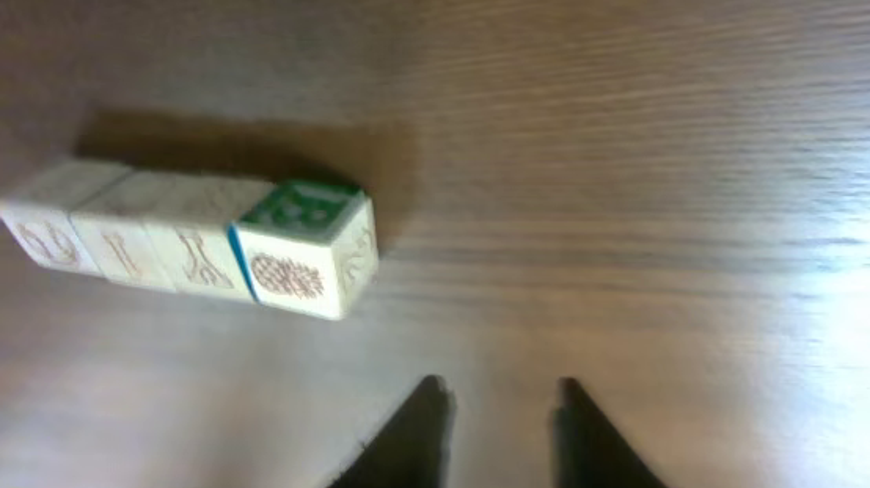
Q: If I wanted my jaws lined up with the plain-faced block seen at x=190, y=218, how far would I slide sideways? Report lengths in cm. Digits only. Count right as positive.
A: -9.5
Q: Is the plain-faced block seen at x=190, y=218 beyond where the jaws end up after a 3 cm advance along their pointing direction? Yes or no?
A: yes
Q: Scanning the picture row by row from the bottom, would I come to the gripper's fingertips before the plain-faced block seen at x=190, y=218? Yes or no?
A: yes
